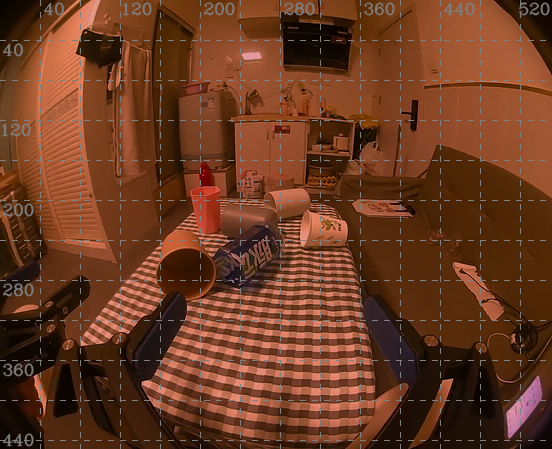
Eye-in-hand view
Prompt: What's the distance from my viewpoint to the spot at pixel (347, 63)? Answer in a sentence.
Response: The depth of the spot at pixel (347, 63) is 167.0 centimeters.

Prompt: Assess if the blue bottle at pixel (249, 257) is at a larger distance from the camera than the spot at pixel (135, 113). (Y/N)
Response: N

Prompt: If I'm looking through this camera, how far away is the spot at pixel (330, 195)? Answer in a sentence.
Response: Looking through the camera, the spot at pixel (330, 195) is about 213.7 centimeters away.

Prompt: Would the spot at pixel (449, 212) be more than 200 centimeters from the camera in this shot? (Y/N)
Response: N

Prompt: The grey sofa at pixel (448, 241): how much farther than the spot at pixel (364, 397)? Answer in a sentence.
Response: Along the viewing axis, the grey sofa at pixel (448, 241) lies beyond the spot at pixel (364, 397) by 57.1 centimeters.

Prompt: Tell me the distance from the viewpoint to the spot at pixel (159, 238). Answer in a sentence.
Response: The camera is separated from the spot at pixel (159, 238) by 138.4 centimeters.

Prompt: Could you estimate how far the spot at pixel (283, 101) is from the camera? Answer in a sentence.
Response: From where the picture was taken, the spot at pixel (283, 101) is about 205.8 centimeters away.

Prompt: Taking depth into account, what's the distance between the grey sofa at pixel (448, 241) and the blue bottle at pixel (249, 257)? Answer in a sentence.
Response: Taking depth into account, the grey sofa at pixel (448, 241) and the blue bottle at pixel (249, 257) are 92.9 centimeters apart.

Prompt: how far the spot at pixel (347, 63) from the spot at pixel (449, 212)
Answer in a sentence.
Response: The actual distance between the spot at pixel (347, 63) and the spot at pixel (449, 212) is close to 196.0 centimeters.

